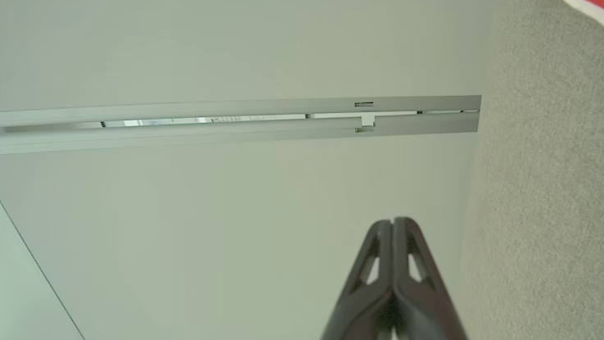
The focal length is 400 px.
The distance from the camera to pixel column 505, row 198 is 0.310 meters.
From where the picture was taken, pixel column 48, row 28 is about 0.757 meters away.
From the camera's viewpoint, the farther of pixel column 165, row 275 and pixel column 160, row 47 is pixel column 165, row 275.
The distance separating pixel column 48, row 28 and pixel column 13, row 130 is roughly 0.214 meters.
